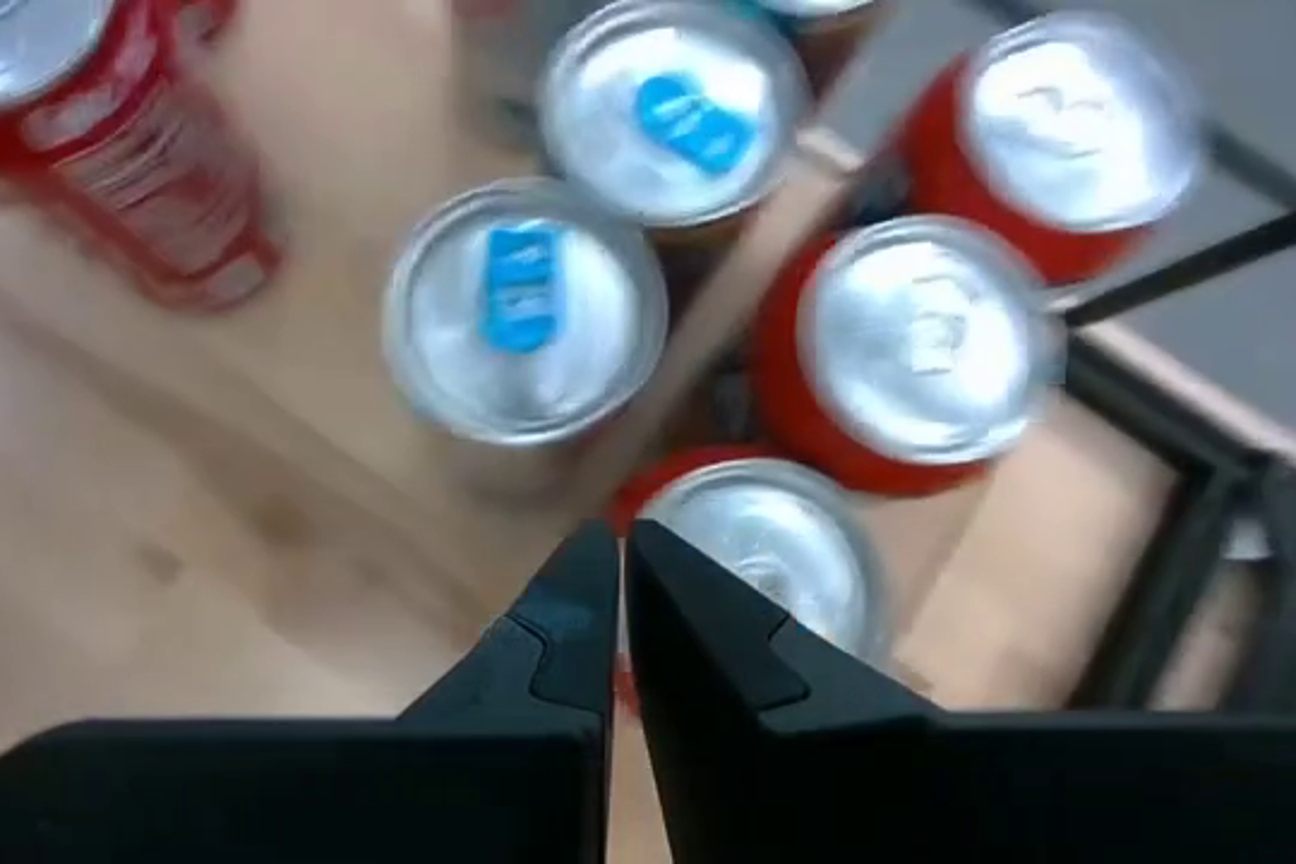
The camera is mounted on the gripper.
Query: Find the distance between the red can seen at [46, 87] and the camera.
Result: 163 mm
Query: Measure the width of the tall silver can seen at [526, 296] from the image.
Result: 51 mm
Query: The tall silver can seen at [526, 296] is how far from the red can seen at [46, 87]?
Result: 113 mm
